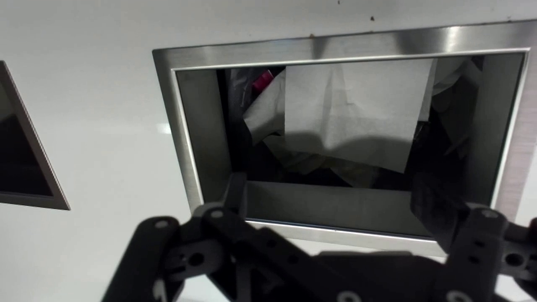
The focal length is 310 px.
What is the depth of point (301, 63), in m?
0.231
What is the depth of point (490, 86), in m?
0.228
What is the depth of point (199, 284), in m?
0.402
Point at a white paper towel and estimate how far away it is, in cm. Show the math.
Location: (356, 105)
Edge pixels: (285, 113), (419, 116)
Size in pixels = sqrt((419 - 285)^2 + (116 - 113)^2) = 134 px
Actual size ≈ 14.7 cm
Distance from the camera = focal length * actual size / size in pixels = 310 * 14.7 / 134 = 34.0 cm
